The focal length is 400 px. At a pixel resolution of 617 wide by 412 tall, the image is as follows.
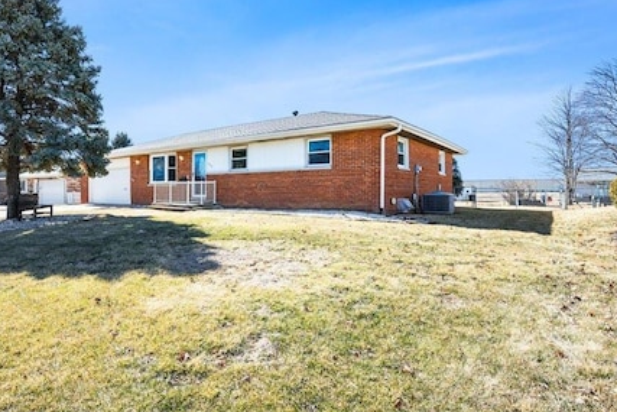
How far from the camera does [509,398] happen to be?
3.13 metres

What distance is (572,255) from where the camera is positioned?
7.07m

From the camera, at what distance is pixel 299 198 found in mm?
15158

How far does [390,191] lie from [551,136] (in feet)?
77.2

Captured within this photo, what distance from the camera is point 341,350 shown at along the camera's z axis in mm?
3674

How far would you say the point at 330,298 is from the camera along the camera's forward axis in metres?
4.72

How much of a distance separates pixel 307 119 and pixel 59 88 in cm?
953

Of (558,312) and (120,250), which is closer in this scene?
(558,312)

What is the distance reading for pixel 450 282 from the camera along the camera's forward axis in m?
5.39

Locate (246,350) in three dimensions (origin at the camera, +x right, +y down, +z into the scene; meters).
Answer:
(-0.58, 1.30, 3.62)

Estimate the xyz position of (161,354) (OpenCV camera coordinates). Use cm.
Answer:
(-135, 134, 356)

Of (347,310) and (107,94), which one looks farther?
(107,94)

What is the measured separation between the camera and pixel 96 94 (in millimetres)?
12800

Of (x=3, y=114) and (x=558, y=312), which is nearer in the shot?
(x=558, y=312)

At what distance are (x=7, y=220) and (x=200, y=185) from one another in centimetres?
757

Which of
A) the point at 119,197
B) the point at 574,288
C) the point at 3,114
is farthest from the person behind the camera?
the point at 119,197

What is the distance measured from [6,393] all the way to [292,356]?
233 centimetres

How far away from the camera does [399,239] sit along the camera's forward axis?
8.05 metres

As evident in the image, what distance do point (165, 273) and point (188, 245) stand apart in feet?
5.65

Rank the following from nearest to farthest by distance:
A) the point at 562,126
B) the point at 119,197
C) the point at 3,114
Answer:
the point at 3,114 < the point at 119,197 < the point at 562,126

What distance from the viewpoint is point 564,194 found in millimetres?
24712

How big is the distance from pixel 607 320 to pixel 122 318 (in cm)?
507

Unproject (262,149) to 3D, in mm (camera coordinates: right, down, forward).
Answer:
(-1986, -2333, 16224)
